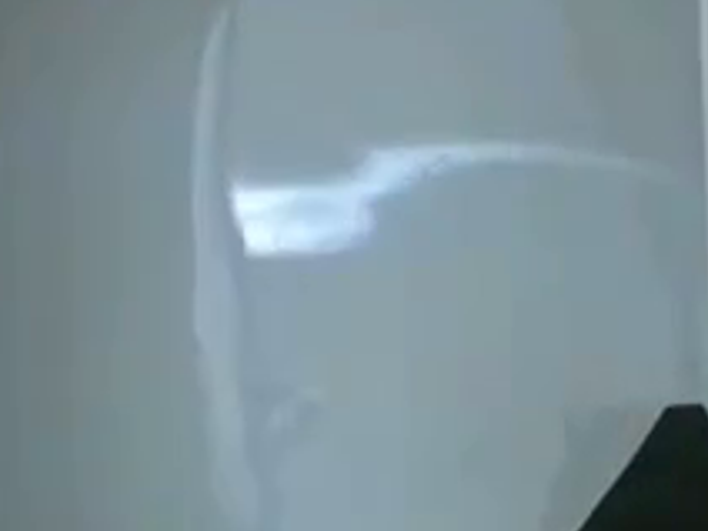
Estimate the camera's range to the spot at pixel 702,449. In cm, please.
Approximately 8.8 cm.

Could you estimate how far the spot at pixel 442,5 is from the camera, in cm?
Approximately 21.5 cm.

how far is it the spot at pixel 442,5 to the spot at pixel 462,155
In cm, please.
Approximately 3.1 cm.

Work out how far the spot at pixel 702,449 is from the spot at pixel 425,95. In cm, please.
Approximately 13.7 cm.

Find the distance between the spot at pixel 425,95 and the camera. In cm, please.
Approximately 21.6 cm.

